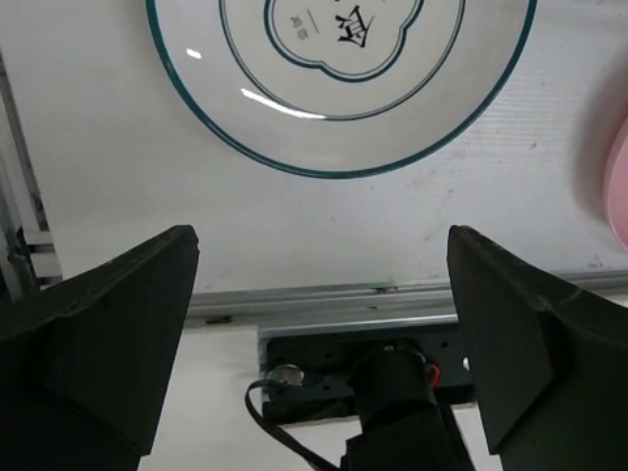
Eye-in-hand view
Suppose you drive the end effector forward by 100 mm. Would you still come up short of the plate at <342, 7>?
yes
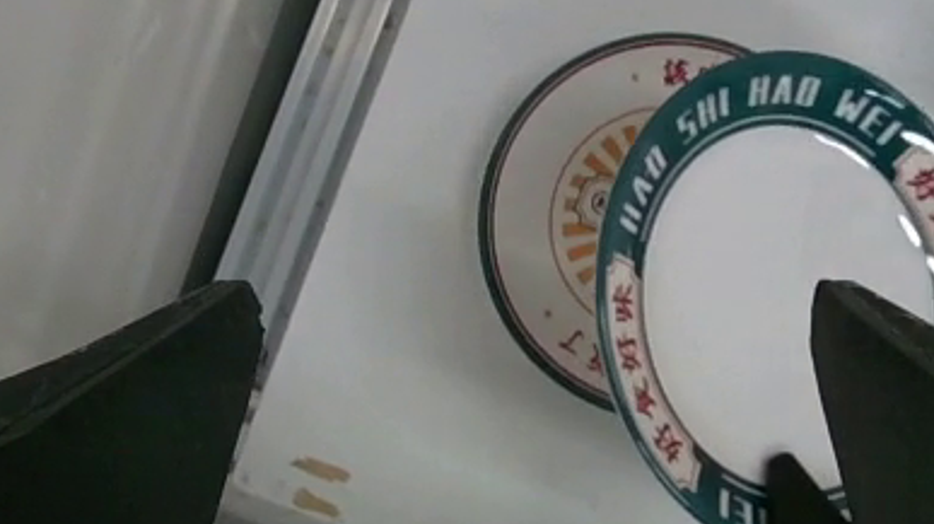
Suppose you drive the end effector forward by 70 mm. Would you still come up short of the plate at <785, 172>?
yes
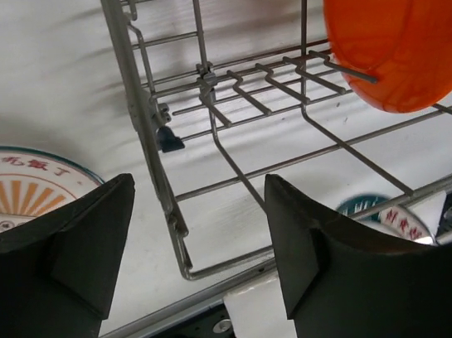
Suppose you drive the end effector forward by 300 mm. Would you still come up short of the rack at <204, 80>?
no
